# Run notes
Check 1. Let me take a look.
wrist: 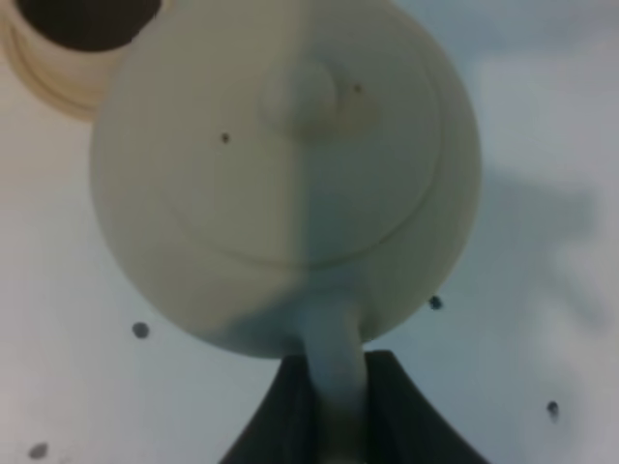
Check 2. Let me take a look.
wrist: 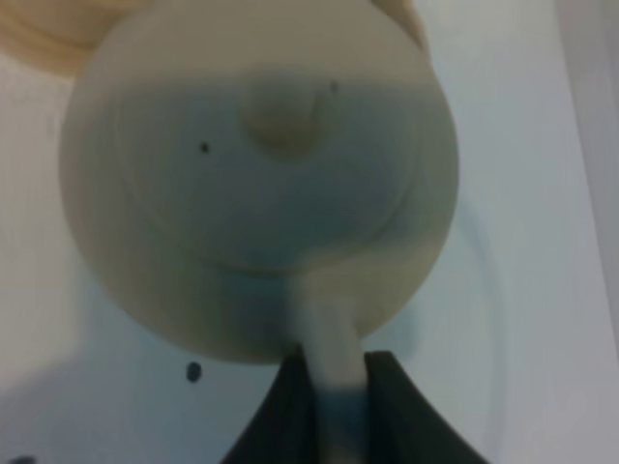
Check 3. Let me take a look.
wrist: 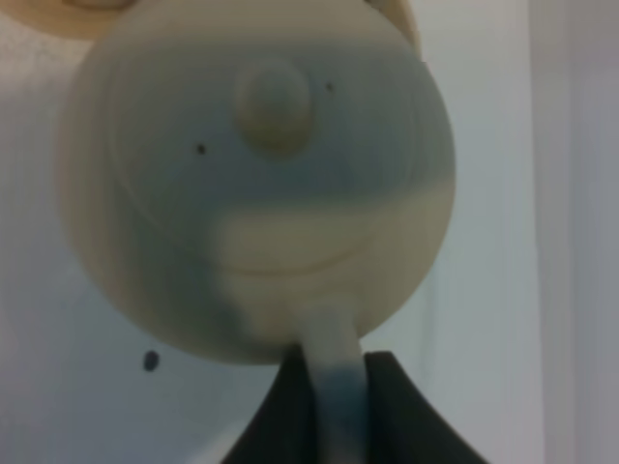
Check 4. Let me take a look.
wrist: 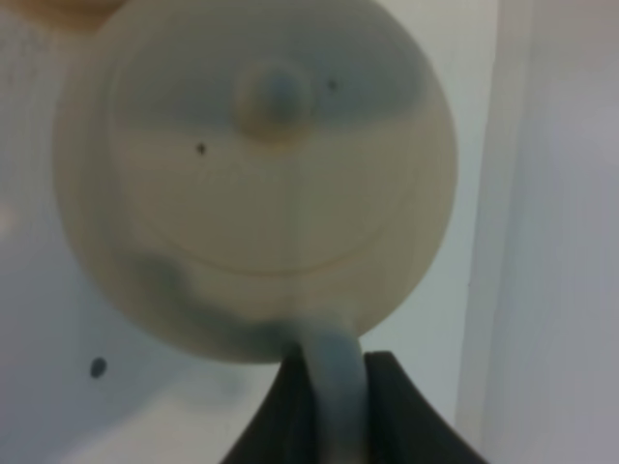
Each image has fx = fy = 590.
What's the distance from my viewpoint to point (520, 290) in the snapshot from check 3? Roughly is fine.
About 37 centimetres
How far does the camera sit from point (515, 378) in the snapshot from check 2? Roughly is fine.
About 33 centimetres
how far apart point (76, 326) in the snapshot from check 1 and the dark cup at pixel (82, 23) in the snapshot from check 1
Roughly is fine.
About 11 centimetres
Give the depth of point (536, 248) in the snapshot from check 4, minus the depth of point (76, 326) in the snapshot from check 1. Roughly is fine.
18 centimetres
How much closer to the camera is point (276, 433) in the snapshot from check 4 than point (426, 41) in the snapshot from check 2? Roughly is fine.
19 centimetres
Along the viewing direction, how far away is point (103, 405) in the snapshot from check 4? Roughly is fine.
About 20 centimetres
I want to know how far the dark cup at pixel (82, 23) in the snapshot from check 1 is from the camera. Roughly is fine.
About 21 centimetres
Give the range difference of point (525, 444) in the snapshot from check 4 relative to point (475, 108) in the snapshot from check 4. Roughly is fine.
About 9 centimetres
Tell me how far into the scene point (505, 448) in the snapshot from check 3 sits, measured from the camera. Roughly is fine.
About 39 centimetres
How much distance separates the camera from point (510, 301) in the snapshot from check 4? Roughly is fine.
About 43 centimetres
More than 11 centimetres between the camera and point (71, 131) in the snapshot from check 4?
Yes
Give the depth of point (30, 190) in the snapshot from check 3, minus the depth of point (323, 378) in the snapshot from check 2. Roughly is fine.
7 centimetres
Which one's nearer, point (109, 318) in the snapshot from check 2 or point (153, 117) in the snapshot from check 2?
Point (153, 117) in the snapshot from check 2
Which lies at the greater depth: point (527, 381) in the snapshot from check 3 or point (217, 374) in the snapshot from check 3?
Point (527, 381) in the snapshot from check 3
